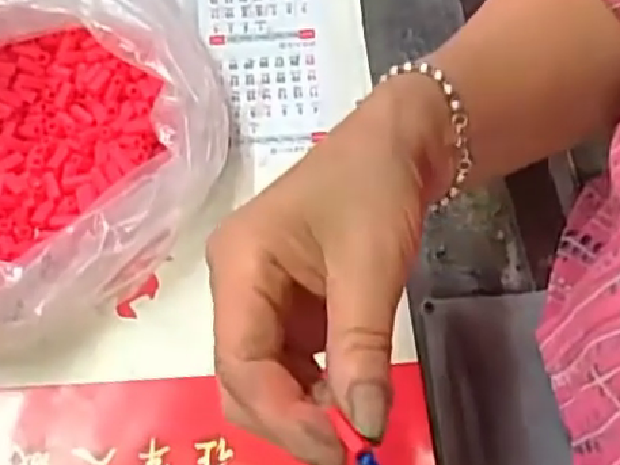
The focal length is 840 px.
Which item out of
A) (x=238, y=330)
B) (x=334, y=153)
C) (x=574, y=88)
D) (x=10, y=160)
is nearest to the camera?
(x=238, y=330)

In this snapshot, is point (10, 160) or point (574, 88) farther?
point (10, 160)

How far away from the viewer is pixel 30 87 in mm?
443

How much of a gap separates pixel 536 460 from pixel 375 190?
0.174 meters

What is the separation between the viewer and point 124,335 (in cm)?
41.0

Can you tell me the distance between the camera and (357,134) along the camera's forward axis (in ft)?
1.009

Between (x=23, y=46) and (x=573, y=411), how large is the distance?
1.056 ft

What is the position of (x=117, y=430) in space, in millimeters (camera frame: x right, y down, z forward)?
(-90, 92, 390)

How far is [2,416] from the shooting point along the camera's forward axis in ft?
1.270

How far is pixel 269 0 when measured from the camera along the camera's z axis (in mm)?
501

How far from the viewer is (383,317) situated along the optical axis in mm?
272

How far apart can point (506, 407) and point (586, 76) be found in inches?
6.09

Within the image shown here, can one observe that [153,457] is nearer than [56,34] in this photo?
Yes

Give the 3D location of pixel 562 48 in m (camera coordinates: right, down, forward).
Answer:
(0.110, -0.081, 0.374)

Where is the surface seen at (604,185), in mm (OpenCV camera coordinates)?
(152, -25, 447)

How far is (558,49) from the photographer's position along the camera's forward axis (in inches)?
14.72

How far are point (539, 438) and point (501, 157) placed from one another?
0.128 m

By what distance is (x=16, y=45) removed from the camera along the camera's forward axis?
0.436 meters

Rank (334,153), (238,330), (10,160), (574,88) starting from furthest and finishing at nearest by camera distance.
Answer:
(10,160) → (574,88) → (334,153) → (238,330)

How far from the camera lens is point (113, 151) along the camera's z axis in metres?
0.434

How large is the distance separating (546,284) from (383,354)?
0.188 meters

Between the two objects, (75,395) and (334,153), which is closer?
(334,153)

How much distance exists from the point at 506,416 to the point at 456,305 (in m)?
0.055
